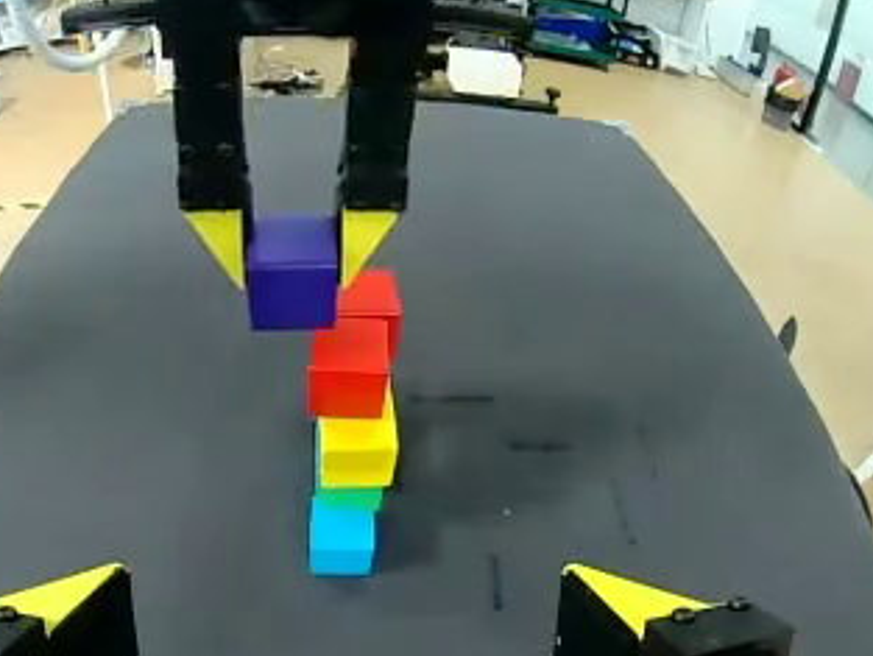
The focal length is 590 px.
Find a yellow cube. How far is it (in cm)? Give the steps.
Location: (358, 450)
Endpoints: (319, 436), (397, 436)
Apparent size = 397 − 319 = 78 px
Physical size ≈ 3.1 cm
Distance = focal length × physical size / apparent size = 590 × 3.1 / 78 = 23.4 cm
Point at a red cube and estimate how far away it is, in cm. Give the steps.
Location: (352, 361)
Endpoints: (348, 319), (348, 417)
Apparent size = 417 − 319 = 98 px
Physical size ≈ 3.9 cm
Distance = focal length × physical size / apparent size = 590 × 3.9 / 98 = 23.5 cm
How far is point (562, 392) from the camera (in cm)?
37.8
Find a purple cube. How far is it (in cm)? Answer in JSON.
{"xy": [297, 263], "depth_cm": 19.1}
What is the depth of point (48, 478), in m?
0.309
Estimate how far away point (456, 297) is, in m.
0.438
